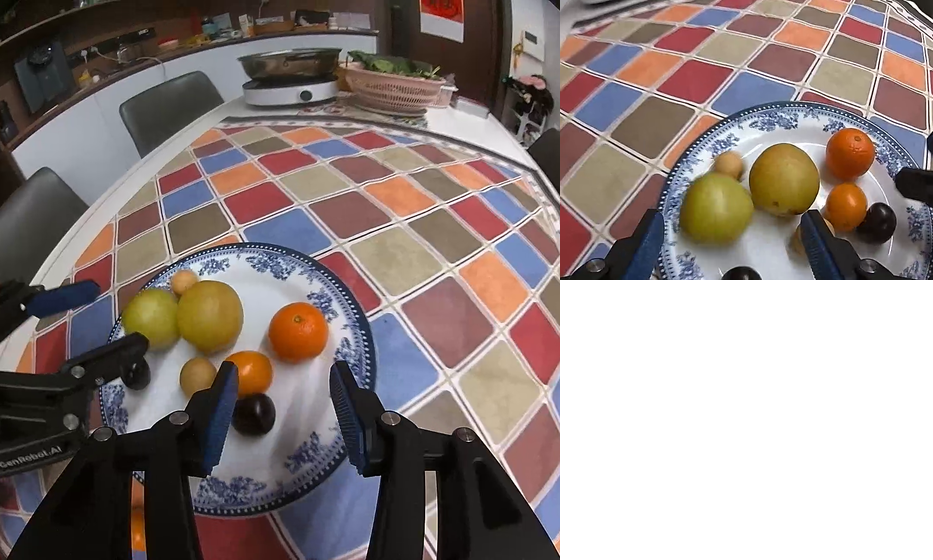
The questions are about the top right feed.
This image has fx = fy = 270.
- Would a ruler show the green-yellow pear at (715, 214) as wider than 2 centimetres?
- Yes.
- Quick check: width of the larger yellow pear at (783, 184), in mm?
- Somewhere near 48 millimetres.
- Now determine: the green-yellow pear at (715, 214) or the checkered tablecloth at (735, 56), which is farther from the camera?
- The checkered tablecloth lies farther out.
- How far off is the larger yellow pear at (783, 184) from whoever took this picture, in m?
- Around 0.162 metres.
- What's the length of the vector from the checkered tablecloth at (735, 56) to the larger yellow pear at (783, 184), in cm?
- Approximately 21.3 centimetres.
